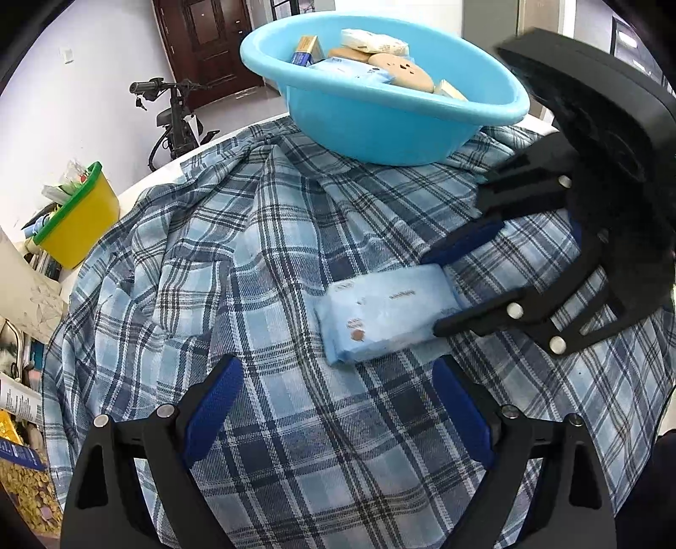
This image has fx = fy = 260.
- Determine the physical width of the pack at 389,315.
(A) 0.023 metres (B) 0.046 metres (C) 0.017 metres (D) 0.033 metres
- (B)
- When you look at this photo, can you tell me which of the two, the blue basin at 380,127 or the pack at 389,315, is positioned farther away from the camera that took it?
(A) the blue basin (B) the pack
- (A)
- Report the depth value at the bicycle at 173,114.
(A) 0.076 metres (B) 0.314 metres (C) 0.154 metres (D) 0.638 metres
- (D)
